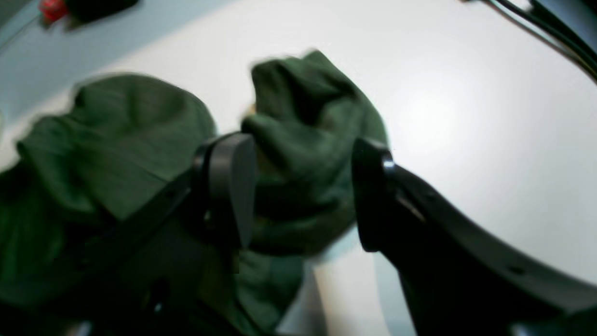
Estimate the camera's range to the table @ x=450, y=91. Roughly is fine. Say it as you would aloud.
seventeen centimetres

Estimate how far from the lens the point at x=310, y=20 is. Roughly is fine. Say it as you would aloud.
twenty-two centimetres

So how far away from us is the point at x=584, y=222 in this picture? Roughly is fine. Say it as you would aloud.
thirteen centimetres

Please report the distance between the lens and the point at x=595, y=254. Roughly is fine. Say it as you would aloud.
thirteen centimetres

How far does the camera sit from the point at x=362, y=260? Roughly is fine. Say it as you would aloud.
fifteen centimetres

Please compute the straight-line distance between the table @ x=450, y=91 and the point at x=519, y=187. Roughly is fine. Say it as you would aloud.
seven centimetres

